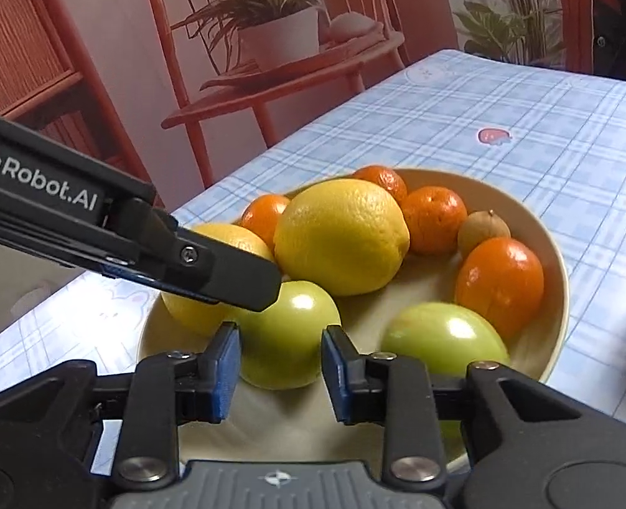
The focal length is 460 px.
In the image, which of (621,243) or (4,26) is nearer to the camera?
(621,243)

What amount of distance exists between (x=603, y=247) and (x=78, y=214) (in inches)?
9.21

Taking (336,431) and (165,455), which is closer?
(165,455)

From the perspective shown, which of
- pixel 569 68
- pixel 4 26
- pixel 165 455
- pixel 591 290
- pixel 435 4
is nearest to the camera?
pixel 165 455

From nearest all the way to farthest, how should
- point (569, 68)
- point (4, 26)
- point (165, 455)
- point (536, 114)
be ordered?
point (165, 455), point (536, 114), point (4, 26), point (569, 68)

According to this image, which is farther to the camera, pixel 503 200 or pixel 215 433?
pixel 503 200

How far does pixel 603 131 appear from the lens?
0.932ft

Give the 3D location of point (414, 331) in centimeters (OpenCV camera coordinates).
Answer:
(3.5, 2.6, 15.4)

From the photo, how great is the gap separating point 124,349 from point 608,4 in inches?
47.30

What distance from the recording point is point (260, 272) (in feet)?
0.467

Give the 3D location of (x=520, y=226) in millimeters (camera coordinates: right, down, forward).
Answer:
(98, -12, 204)

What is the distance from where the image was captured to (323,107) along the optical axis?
83.0 cm

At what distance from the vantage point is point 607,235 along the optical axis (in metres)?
0.212

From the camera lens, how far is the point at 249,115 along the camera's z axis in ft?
2.644

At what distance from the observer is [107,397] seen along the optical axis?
8.1cm

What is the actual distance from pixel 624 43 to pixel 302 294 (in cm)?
116.3

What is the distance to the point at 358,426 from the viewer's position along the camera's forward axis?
0.175 metres

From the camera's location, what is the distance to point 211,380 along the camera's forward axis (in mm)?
92

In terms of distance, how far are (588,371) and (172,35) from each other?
2.473 ft

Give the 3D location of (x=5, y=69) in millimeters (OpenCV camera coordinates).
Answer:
(-526, -312, 624)

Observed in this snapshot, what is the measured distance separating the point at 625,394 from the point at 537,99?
0.283m

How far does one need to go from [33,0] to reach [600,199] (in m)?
0.808

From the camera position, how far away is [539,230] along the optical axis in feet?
0.637
